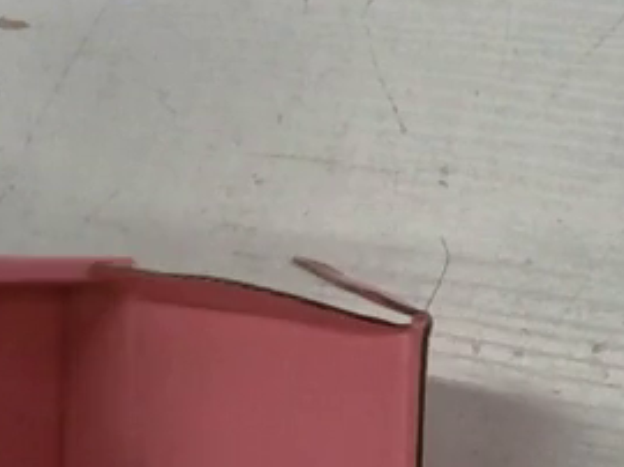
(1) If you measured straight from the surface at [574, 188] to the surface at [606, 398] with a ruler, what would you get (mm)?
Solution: 47
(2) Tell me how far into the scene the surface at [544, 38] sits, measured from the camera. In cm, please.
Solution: 20.9
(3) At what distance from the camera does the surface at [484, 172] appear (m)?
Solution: 0.208
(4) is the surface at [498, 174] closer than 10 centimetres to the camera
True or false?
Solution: false
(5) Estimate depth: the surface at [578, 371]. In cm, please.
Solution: 18.9
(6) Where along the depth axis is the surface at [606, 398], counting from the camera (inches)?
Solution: 7.3
